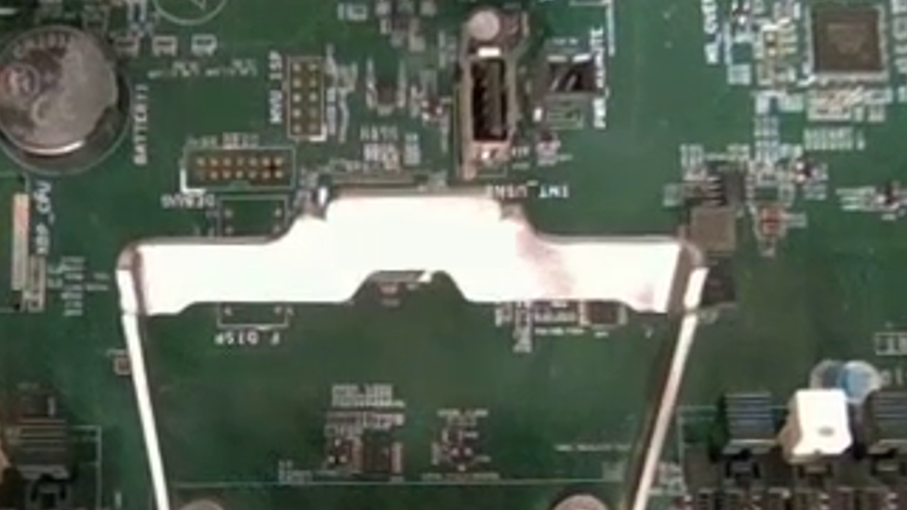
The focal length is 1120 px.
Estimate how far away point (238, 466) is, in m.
0.17
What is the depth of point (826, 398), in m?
0.15
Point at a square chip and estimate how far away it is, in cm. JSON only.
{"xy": [846, 26], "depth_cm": 17.2}
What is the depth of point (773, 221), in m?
0.17
